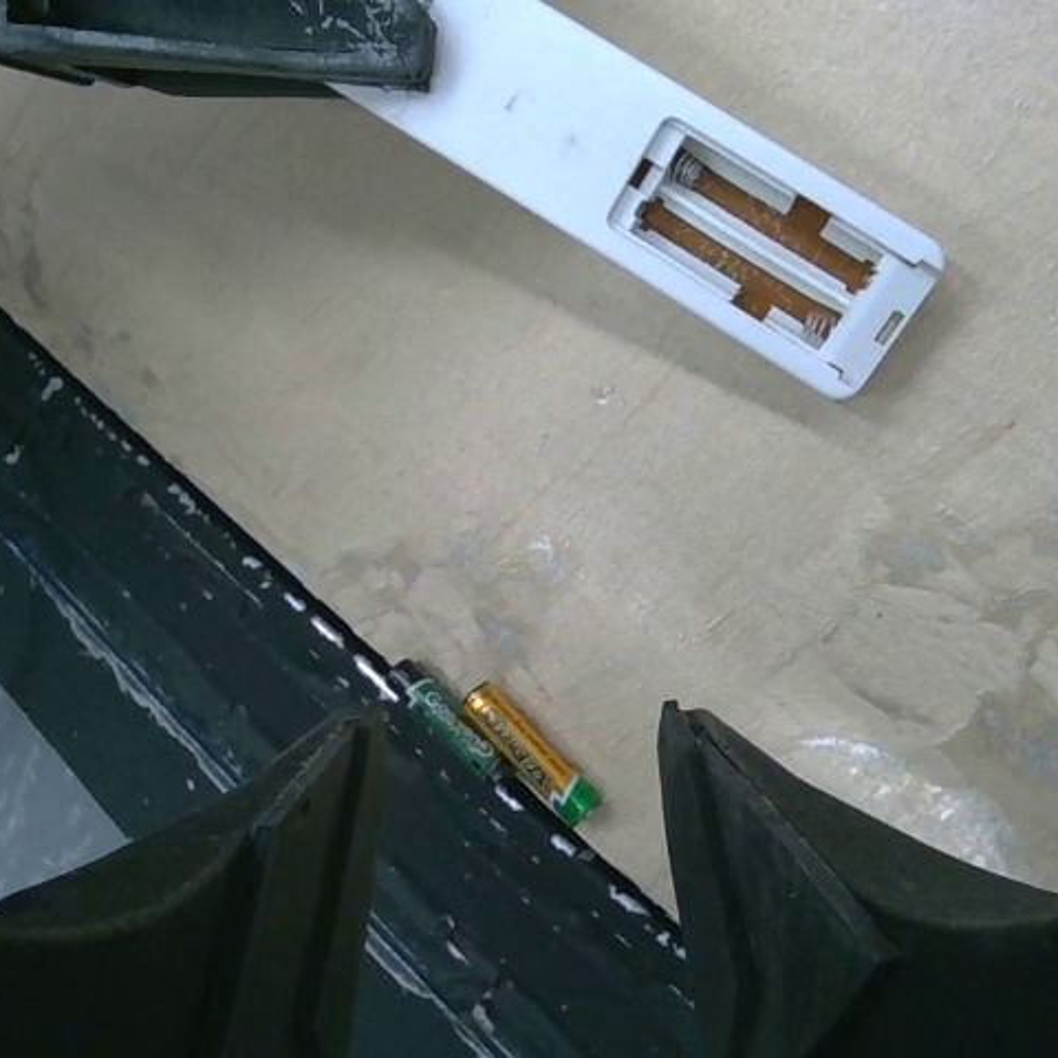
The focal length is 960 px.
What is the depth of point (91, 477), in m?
0.326
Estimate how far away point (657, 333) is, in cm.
22.7
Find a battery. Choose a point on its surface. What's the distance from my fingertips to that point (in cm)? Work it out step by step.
Where the fingertips would meet: at (523, 712), depth ≈ 14.8 cm
Battery: at (541, 765), depth ≈ 23.8 cm
Ahead = object depth − fingertip depth = 23.8 − 14.8 = 9.0 cm
Right of the fingertips ≈ 0.3 cm
Down from the fingertips ≈ 2.9 cm
Total distance = √(ahead² + right² + down²) = √(9.0² + 0.3² + 2.9²) = 9.5 cm
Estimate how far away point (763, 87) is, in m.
0.211
